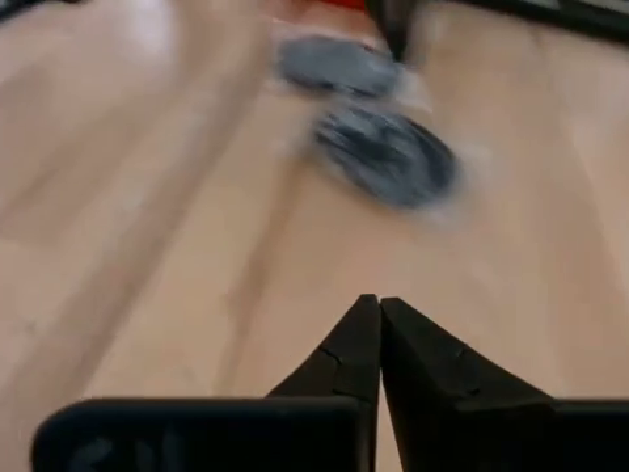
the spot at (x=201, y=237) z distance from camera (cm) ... 20.8
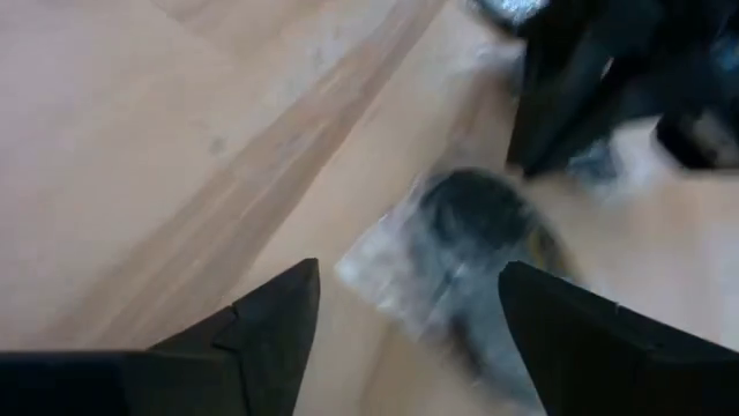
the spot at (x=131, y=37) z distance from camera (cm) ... 11.3
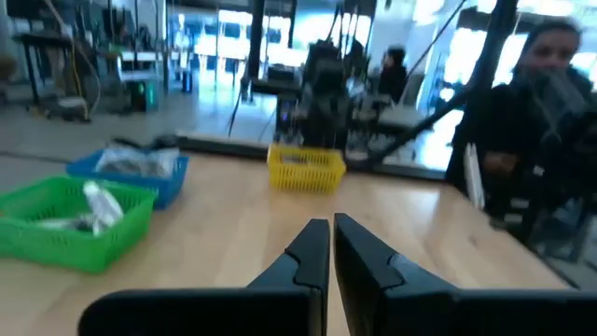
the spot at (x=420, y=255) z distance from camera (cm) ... 44.0
